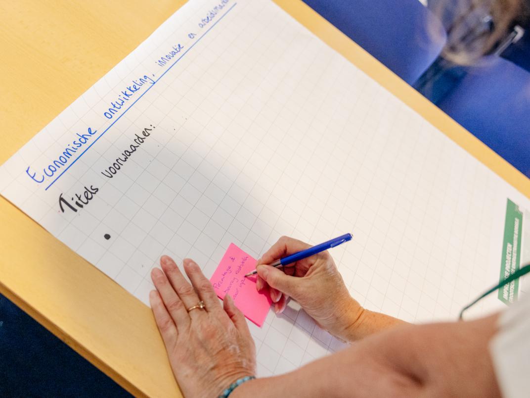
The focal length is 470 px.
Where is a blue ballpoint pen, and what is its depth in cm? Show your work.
Pixel: (307, 252)
Endpoints: (245, 275), (351, 235)
Span in pixels = sqrt((351 - 245)**2 + (275 - 235)**2) = 113 px
Actual span ~ 12.3 cm
Distance from the camera = focal length * actual span / span in pixels = 470 * 12.3 / 113 = 51.2 cm
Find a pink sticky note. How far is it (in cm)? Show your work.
Pixel: (241, 284)
Endpoints: (225, 253), (263, 323)
Span in pixels = sqrt((263 - 225)**2 + (323 - 253)**2) = 80 px
Actual span ~ 8.8 cm
Distance from the camera = focal length * actual span / span in pixels = 470 * 8.8 / 80 = 51.7 cm
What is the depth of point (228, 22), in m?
0.634
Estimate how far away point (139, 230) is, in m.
0.489
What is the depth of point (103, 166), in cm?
50.3
